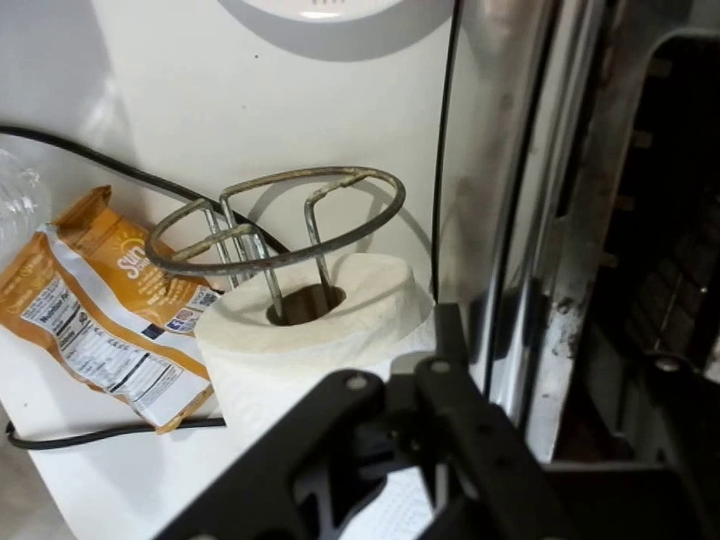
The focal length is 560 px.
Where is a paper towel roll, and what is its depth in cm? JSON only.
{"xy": [268, 360], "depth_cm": 26.4}
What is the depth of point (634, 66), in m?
0.13
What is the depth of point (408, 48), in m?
0.29
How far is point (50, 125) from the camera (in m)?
0.33
